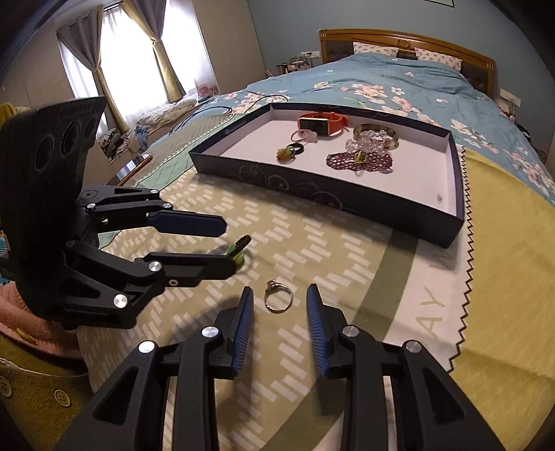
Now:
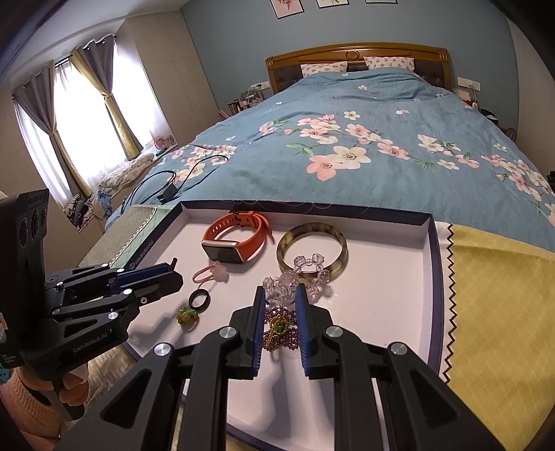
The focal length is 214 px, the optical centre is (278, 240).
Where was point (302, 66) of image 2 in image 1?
[354, 43]
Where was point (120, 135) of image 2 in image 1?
[164, 79]
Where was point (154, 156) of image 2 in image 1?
[197, 102]
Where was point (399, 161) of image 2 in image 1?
hidden
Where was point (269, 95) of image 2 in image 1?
[318, 64]
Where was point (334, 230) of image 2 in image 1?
[389, 130]
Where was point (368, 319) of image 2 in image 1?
[414, 168]
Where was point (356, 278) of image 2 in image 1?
[404, 152]
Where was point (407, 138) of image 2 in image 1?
[441, 118]
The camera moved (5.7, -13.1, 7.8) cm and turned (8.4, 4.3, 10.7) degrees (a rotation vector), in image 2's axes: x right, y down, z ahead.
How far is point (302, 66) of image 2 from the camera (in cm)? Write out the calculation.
Match in image 1: (354, 43)
Lens distortion: too large to triangulate
Depth by eye ≈ 151.7 cm
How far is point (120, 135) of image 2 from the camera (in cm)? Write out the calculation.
Match in image 1: (164, 79)
Lens distortion: too large to triangulate
Depth by eye ≈ 170.1 cm
